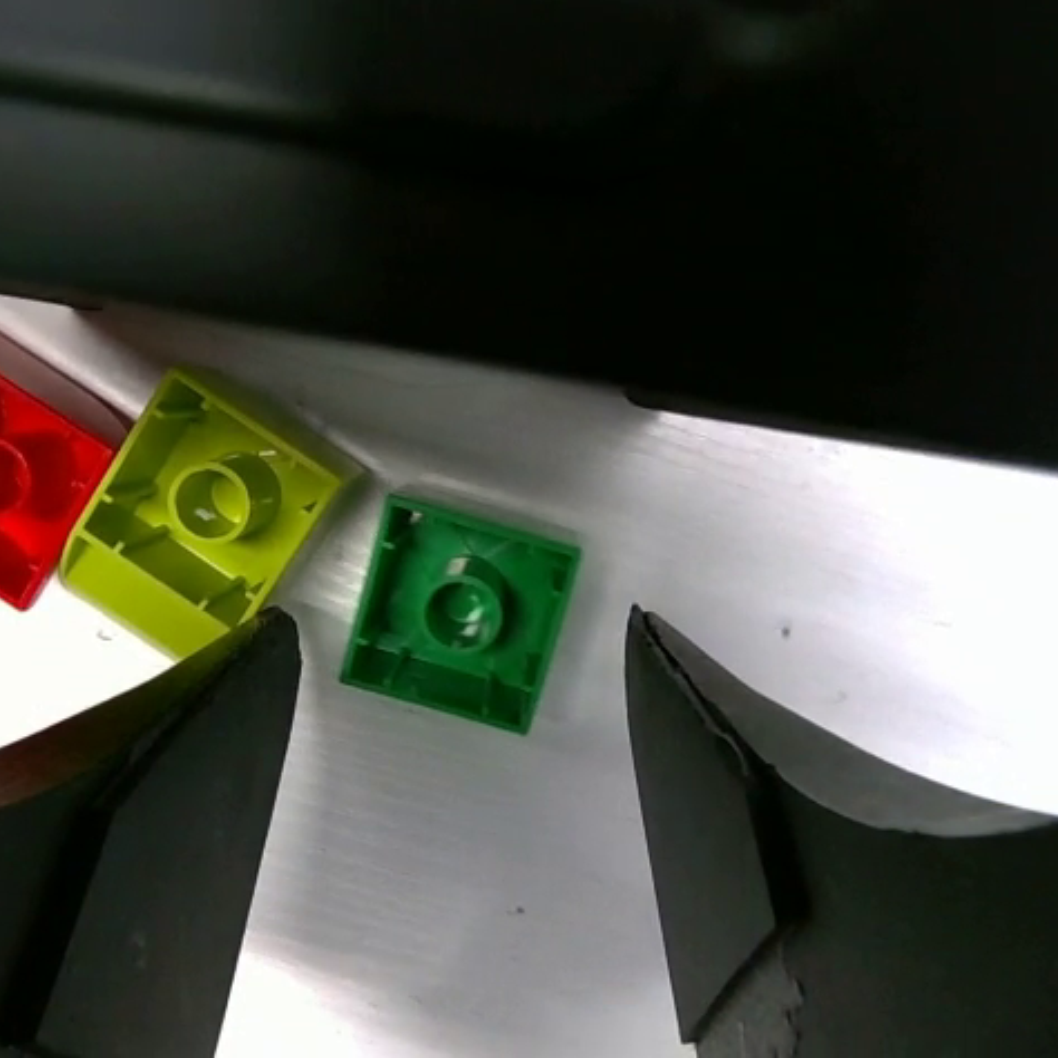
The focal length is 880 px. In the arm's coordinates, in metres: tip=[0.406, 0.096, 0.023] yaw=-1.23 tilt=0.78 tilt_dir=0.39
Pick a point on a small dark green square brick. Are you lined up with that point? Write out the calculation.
Small dark green square brick: pixel (467, 590)
Where the gripper would land if lowered vertically: (459, 632)
Offset right in the picture ≈ 0.002 m
Offset up in the picture ≈ 0.009 m
Picture right, in the arm's axes = (cos(yaw), sin(yaw)) = (cos(-1.23), sin(-1.23)) = (0.334, -0.942)
Picture up, in the arm's axes = (-sin(yaw), cos(yaw)) = (0.942, 0.334)
Move = offset right * picture right + offset up * picture up = 0.002 * (0.334, -0.942) + 0.009 * (0.942, 0.334) = (0.009, 0.001) m
Goal = tip + move = (0.406, 0.096) + (0.009, 0.001) = (0.415, 0.097) m
Distance to move = sqrt(0.009^2 + 0.001^2) = 0.009 m
Lined up (within 0.02 m)? 0.009 < 0.02, so yes
